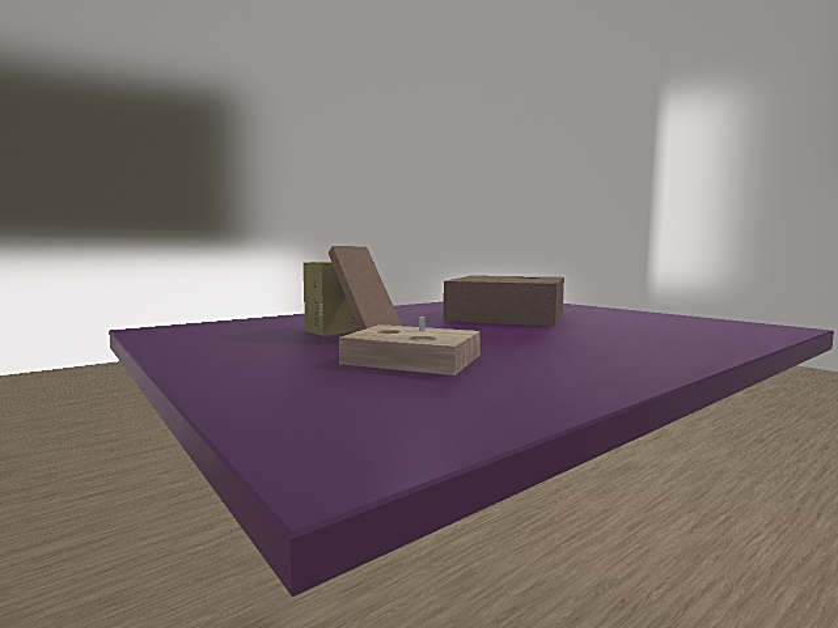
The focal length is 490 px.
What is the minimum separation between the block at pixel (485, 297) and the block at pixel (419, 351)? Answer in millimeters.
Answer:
About 245 millimetres.
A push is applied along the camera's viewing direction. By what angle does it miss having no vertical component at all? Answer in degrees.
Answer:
About 8°.
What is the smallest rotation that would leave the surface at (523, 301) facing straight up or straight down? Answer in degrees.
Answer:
About 90°.
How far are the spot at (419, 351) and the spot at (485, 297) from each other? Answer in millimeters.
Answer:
About 342 millimetres.
